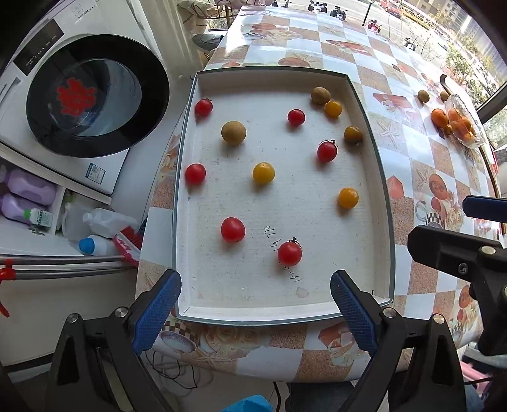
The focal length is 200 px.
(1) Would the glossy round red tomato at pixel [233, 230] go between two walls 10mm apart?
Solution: No.
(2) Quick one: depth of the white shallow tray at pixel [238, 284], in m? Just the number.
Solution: 0.184
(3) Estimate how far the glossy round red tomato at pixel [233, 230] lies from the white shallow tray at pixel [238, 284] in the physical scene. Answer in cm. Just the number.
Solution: 5.4
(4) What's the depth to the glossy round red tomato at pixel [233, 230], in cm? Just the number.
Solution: 17.5
